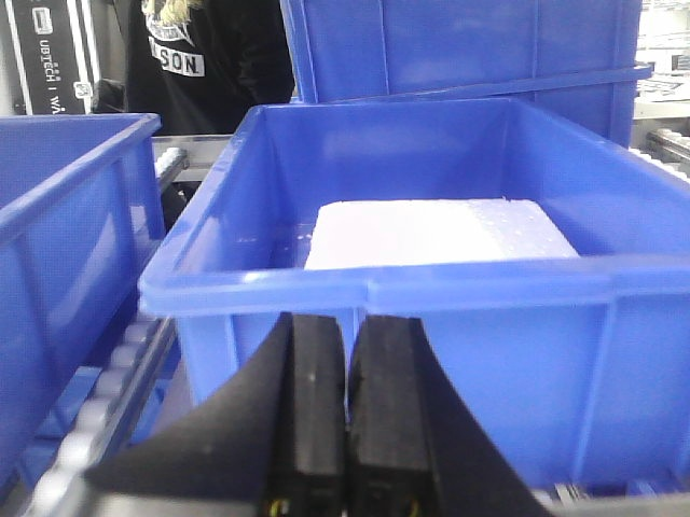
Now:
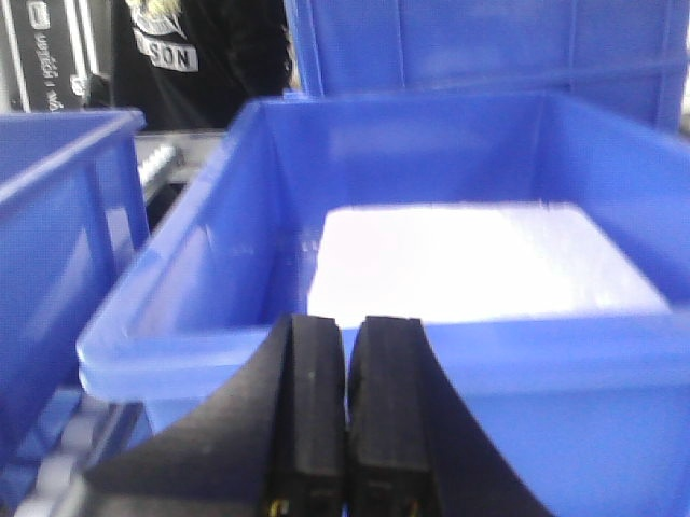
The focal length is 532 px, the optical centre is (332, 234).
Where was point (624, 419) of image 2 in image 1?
[528, 336]
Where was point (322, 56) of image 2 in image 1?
[316, 67]
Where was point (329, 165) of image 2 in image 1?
[322, 163]
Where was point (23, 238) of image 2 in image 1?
[68, 218]
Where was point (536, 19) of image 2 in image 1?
[503, 36]
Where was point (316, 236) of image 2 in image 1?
[310, 226]
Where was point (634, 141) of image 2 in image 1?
[575, 141]
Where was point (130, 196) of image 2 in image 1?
[148, 191]
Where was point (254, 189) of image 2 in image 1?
[257, 182]
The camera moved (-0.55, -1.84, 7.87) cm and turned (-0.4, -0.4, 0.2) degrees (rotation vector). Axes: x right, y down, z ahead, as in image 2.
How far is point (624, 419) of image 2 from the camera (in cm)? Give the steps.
Match in image 1: (528, 336)
Lens distortion: small
Without the rotation = (528, 336) rotated by (0.4, 0.4, -0.2) degrees = (532, 332)
Shift in x = 532 - 624 = -92 px
Pixels from centre = 532 - 332 = 200 px
Depth = (focal length * move right - pixels from centre * move ahead) / shift = (532 * (-0.55) - 200 * 7.87) / (-92) = (-292.6 - 1574) / (-92) = -1866.6 / (-92) = 20.3 cm
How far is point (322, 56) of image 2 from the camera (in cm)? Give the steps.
Match in image 1: (316, 67)
Lens distortion: small
Without the rotation = (316, 67) rotated by (0.4, 0.4, -0.2) degrees = (319, 63)
Shift in y = 63 - 56 = 7 px, too small to triangulate
Depth: about 59.3 cm
